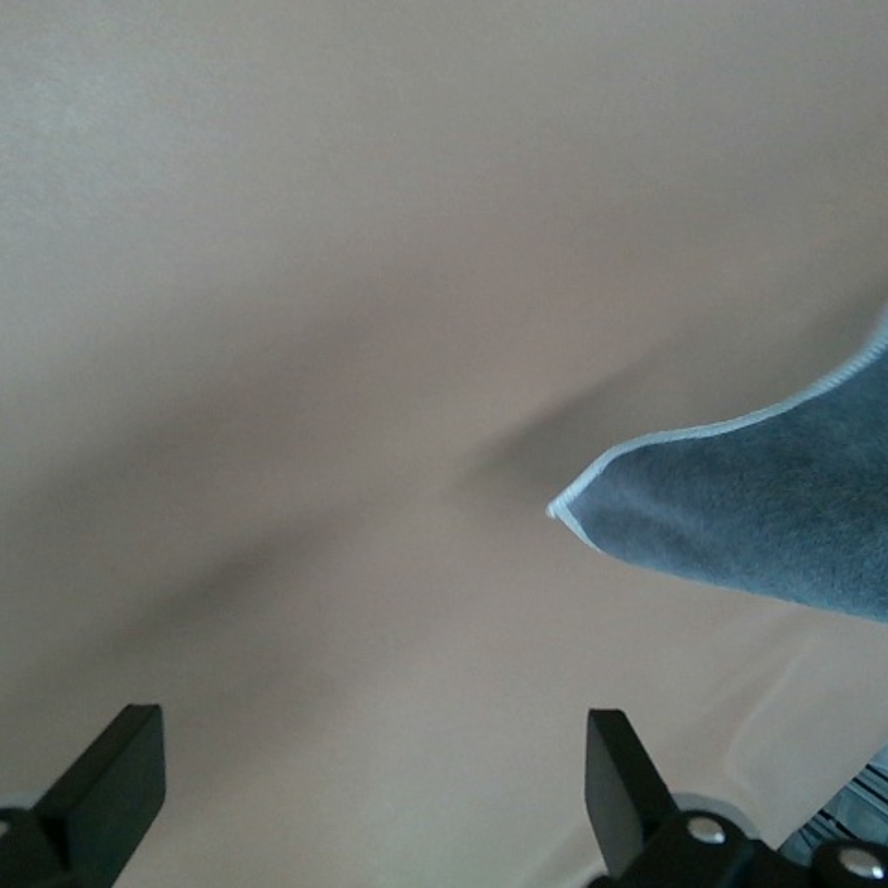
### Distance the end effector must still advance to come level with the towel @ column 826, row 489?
About 143mm

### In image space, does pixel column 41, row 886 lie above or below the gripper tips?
Below

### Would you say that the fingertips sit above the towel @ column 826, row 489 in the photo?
No

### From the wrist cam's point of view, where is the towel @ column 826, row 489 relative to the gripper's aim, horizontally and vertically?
Right by 181mm, up by 34mm

